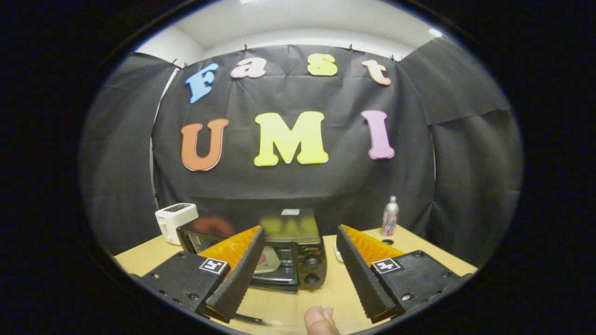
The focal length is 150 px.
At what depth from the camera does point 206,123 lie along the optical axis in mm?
656

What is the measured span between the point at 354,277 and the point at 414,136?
99.0 cm

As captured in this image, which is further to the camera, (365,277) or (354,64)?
(354,64)

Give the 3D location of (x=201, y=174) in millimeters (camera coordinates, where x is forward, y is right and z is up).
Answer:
(657, -496, -21)

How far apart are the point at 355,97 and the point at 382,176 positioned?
1.686 ft

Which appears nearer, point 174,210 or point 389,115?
point 174,210

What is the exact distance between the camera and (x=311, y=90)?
716mm

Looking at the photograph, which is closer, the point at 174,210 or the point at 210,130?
the point at 174,210

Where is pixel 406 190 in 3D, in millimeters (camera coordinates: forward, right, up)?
(722, 643, -131)

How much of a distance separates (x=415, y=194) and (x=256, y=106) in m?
1.09

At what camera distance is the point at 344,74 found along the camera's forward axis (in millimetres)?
726

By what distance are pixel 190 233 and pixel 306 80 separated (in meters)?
0.92

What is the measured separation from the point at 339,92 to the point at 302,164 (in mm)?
516

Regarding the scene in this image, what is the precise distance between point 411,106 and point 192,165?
139.0 cm

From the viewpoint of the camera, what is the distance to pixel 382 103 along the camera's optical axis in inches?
28.04

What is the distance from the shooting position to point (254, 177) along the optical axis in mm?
694

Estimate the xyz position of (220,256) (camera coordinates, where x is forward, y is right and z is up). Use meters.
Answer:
(0.080, -0.056, -0.069)

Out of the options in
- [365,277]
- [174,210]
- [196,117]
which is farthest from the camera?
[196,117]

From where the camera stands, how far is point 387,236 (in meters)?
0.51

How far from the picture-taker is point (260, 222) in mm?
331

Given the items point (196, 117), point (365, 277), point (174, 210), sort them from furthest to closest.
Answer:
point (196, 117)
point (174, 210)
point (365, 277)

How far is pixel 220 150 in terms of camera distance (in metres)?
0.67

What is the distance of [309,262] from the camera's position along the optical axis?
0.701ft
